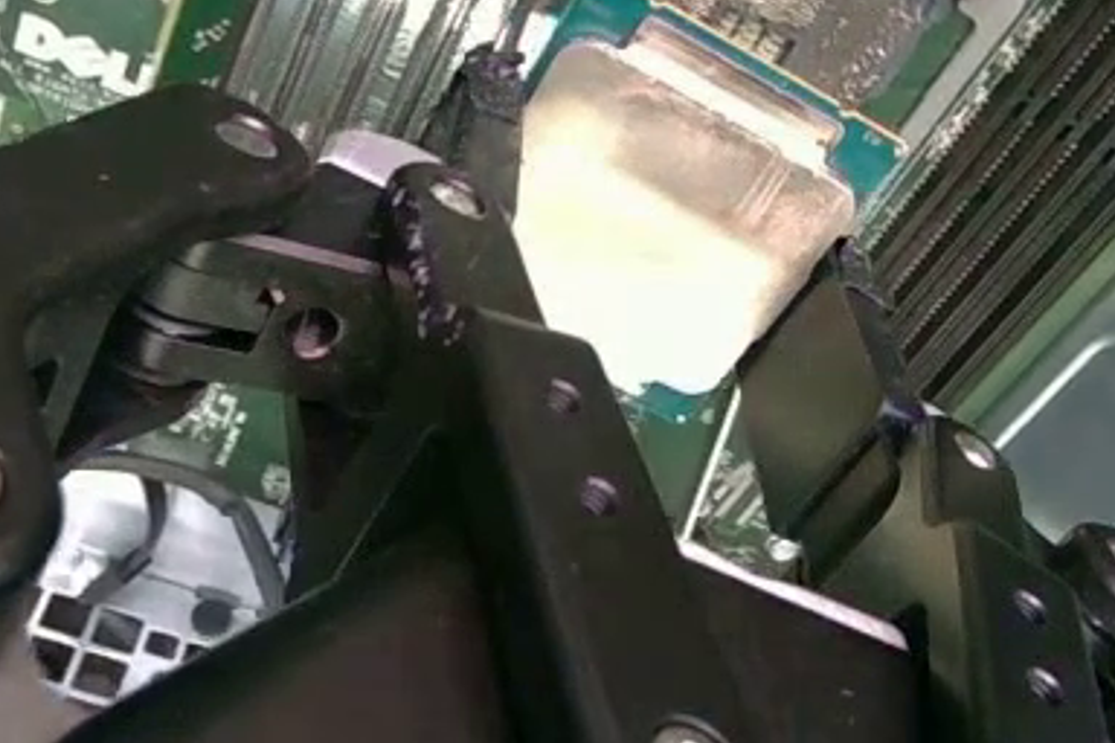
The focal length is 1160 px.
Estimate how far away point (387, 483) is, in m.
0.094
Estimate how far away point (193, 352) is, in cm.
9.8
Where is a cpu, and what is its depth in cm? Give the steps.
Position in the image: (678, 184)
Edge pixels: (520, 119), (799, 287)
Size in the image = sqrt((799 - 520)^2 + (287 - 119)^2) = 326 px
Real size: about 4.2 cm
Depth = focal length * real size / size in the image = 1160 * 4.2 / 326 = 14.9 cm
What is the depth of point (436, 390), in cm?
9.0
